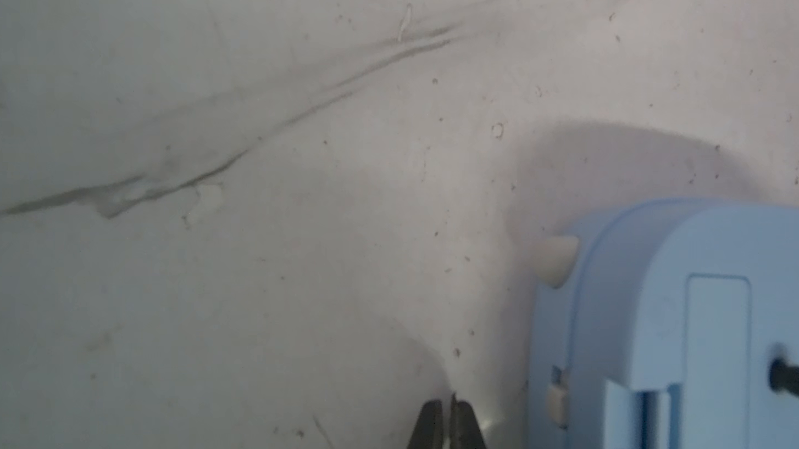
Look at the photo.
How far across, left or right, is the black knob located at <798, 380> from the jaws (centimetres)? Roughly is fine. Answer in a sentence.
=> Seen from the wrist camera, the black knob located at <798, 380> is offset from the fingertips by 7 centimetres to the right.
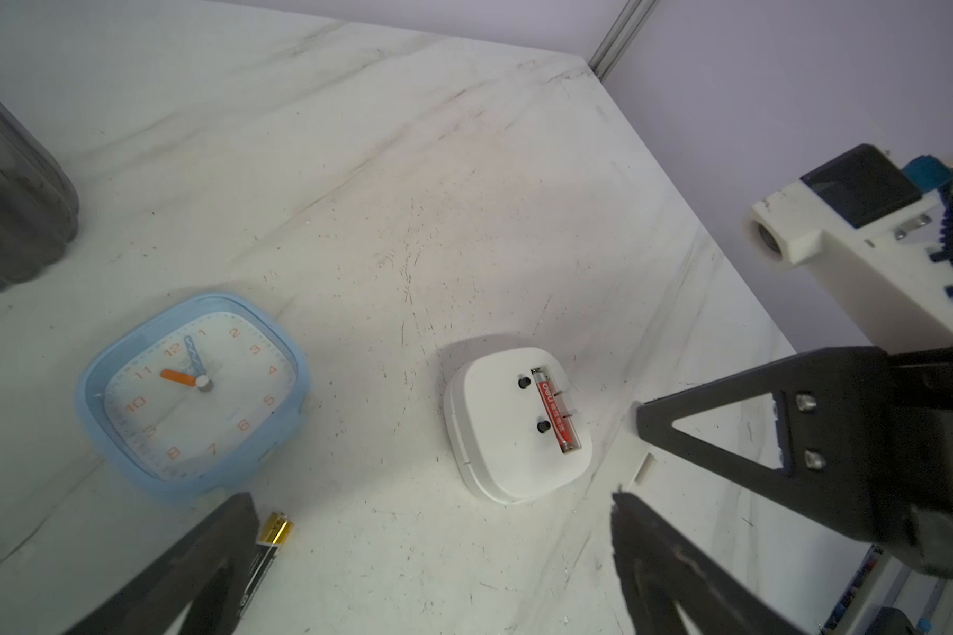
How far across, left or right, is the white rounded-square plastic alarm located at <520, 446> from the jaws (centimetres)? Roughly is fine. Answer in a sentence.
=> Seen from the wrist camera, the white rounded-square plastic alarm located at <520, 446> is offset from the fingertips by 5 centimetres to the right.
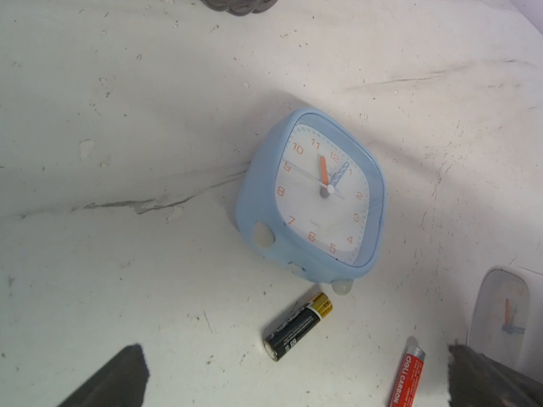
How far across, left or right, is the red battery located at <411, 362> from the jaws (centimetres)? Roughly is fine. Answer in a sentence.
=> Seen from the wrist camera, the red battery located at <411, 362> is offset from the fingertips by 9 centimetres to the right.
